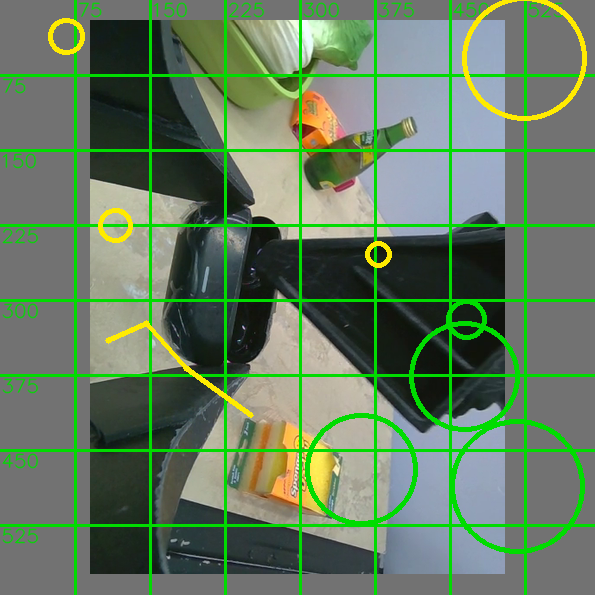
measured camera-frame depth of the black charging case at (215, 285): 0.125 metres.
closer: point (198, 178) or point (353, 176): Point (198, 178).
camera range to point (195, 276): 0.123 metres.
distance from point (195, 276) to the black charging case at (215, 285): 0.008 metres.
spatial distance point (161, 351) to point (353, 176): 0.426 metres.
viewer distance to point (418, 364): 0.111 metres.
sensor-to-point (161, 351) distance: 0.306 metres.
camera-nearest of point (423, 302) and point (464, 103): Point (423, 302).
